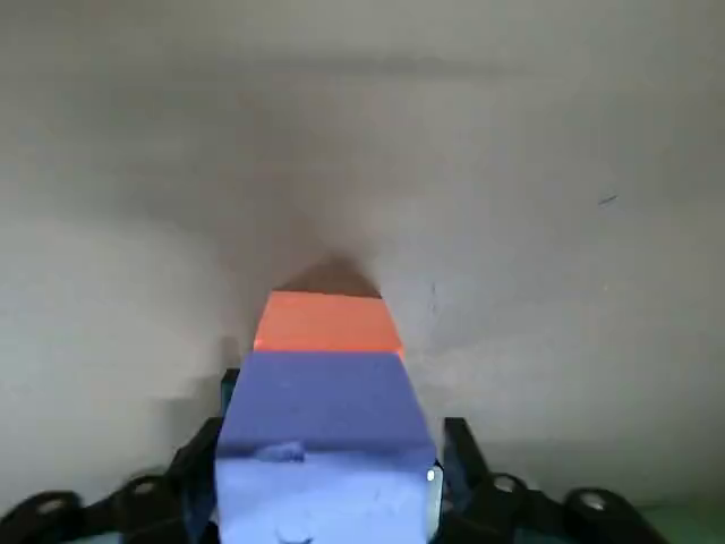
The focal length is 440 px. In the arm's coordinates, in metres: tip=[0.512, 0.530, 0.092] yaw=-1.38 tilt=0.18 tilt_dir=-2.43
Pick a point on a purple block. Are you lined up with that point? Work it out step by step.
Purple block: pixel (323, 449)
Going straight down, the gripper lands at: (339, 427)
Offset right in the image ≈ -0.004 m
Offset up in the image ≈ 0.019 m (as if seen from straight overhead; perspective puts the point's pixel below the landing spot)
Image right, in the arm's axes = (cos(yaw), sin(yaw)) = (cos(-1.38), sin(-1.38)) = (0.190, -0.982)
Image up, in the arm's axes = (-sin(yaw), cos(yaw)) = (0.982, 0.190)
Move = offset right × image right + offset up × image up = -0.004 × (0.190, -0.982) + 0.019 × (0.982, 0.190) = (0.018, 0.008) m
New position = tip + move = (0.512, 0.530) + (0.018, 0.008) = (0.530, 0.538) m
Distance to move = √(0.018² + 0.008²) = 0.01970 m
Lined up (within 0.02 m)? 0.01970 < 0.02, so yes
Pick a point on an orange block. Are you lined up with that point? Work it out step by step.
Orange block: pixel (330, 324)
Going straight down, the gripper lands at: (339, 427)
Offset right in the image ≈ -0.001 m
Offset up in the image ≈ 0.019 m
Image right, in the arm's axes = (cos(yaw), sin(yaw)) = (cos(-1.38), sin(-1.38)) = (0.190, -0.982)
Image up, in the arm's axes = (-sin(yaw), cos(yaw)) = (0.982, 0.190)
Move = offset right × image right + offset up × image up = -0.001 × (0.190, -0.982) + 0.019 × (0.982, 0.190) = (0.018, 0.005) m
New position = tip + move = (0.512, 0.530) + (0.018, 0.005) = (0.530, 0.535) m
Distance to move = √(0.018² + 0.005²) = 0.019 m
Lined up (within 0.02 m)? 0.019 < 0.02, so yes
